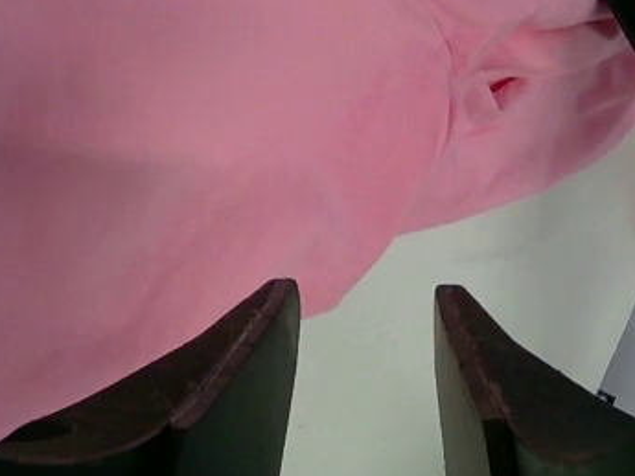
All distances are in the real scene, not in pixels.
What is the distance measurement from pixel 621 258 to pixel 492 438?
0.643m

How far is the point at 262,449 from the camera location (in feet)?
0.383

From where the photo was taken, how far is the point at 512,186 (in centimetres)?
40.6

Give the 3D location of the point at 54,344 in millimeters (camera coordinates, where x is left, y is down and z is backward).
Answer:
(76, 31, -219)

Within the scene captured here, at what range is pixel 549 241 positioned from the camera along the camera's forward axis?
0.502 metres

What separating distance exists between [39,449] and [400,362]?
0.351 meters

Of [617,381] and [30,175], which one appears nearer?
[30,175]

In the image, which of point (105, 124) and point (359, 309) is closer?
point (105, 124)

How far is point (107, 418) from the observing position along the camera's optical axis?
0.082 meters

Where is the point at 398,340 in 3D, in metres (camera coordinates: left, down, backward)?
(-0.045, 0.056, -0.394)

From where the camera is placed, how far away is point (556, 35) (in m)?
0.343

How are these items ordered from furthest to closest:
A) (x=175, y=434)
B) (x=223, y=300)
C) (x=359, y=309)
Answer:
(x=359, y=309)
(x=223, y=300)
(x=175, y=434)

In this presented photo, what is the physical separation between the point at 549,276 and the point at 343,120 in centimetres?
31.4

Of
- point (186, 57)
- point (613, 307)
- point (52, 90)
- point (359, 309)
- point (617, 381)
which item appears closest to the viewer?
point (52, 90)

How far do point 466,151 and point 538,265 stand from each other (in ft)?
0.601

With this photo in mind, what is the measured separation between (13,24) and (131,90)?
36 millimetres

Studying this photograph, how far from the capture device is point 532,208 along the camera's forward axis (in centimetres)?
45.6

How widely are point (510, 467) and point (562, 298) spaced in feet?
1.790

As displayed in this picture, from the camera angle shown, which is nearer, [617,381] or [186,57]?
[186,57]

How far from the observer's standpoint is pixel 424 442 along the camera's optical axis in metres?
0.481

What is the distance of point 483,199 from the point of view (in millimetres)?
391

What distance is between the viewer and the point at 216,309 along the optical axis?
263 millimetres

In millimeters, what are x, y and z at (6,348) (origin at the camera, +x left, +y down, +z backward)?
(85, 30, -209)
